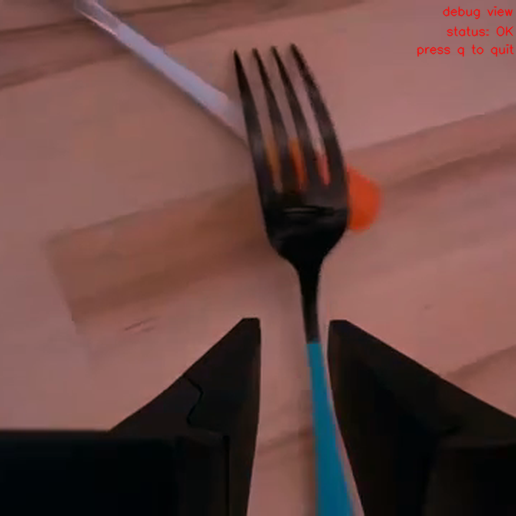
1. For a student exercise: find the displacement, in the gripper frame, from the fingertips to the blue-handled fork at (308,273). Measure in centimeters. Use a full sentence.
Using the gripper's own axes, the move from the fingertips to the blue-handled fork at (308,273) is 0.6 centimetres right, 0.1 centimetres up and 4.4 centimetres forward.
